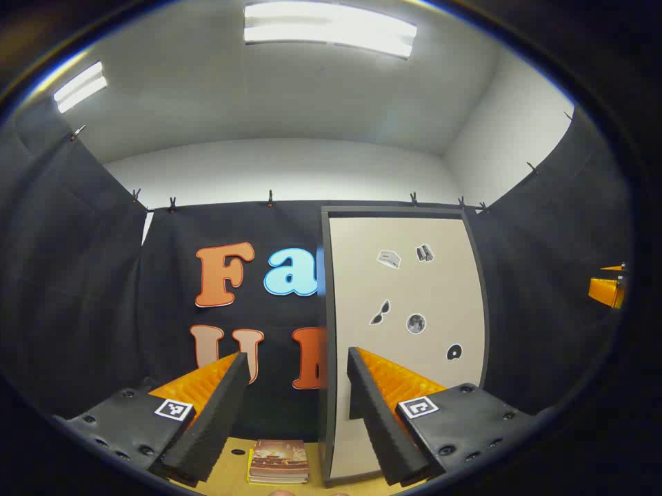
Euclidean point 429,357–point 185,228 (millimeters): 1103
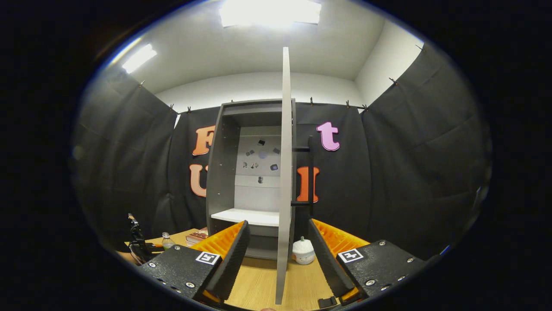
Euclidean point 305,176–point 374,187 (millimeters): 587
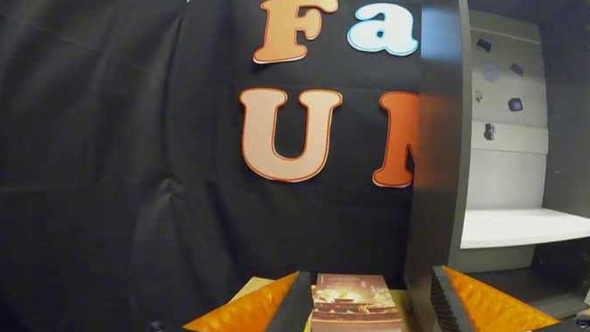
Euclidean point 587,279–point 338,126 (millimeters): 764
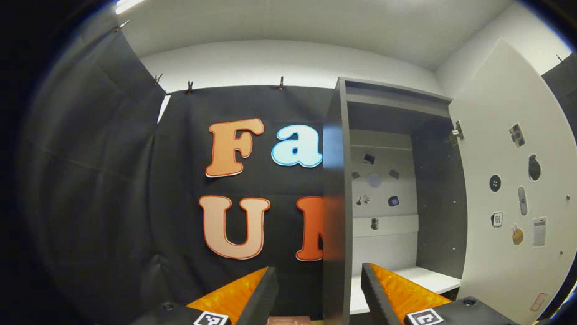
Euclidean point 377,155–point 239,43 (millimeters): 1946
